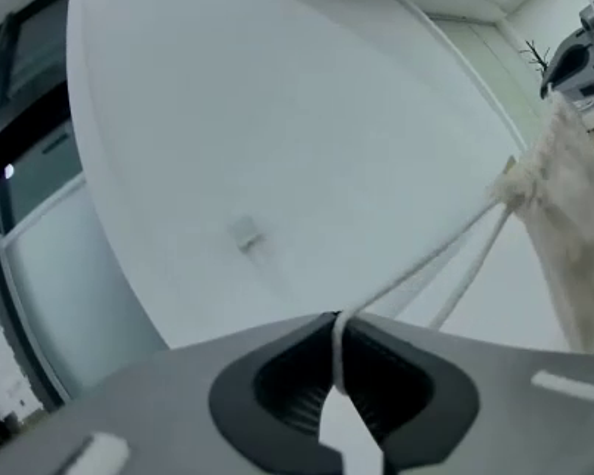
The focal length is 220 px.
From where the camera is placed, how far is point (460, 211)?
33.83 inches

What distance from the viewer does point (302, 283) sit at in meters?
0.705

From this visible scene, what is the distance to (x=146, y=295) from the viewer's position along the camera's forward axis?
2.018 feet

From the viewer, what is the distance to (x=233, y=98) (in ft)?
2.411

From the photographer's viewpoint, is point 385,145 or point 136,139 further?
point 385,145

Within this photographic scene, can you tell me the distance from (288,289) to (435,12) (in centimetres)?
312.8

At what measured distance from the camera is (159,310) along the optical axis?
61.8 cm

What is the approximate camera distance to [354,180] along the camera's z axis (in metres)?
0.779

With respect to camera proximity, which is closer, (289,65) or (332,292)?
(332,292)

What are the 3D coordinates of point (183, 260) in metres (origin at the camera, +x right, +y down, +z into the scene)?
(-0.339, 0.073, 0.654)

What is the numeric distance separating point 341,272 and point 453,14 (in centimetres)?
342.4

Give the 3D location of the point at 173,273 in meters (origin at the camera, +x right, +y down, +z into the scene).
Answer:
(-0.369, 0.113, 0.644)

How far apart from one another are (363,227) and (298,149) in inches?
14.42

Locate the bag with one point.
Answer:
(575, 217)

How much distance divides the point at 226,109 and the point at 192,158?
0.221 metres

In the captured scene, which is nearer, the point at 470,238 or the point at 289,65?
the point at 470,238

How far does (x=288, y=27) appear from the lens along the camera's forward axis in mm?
823

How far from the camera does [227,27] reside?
764 millimetres
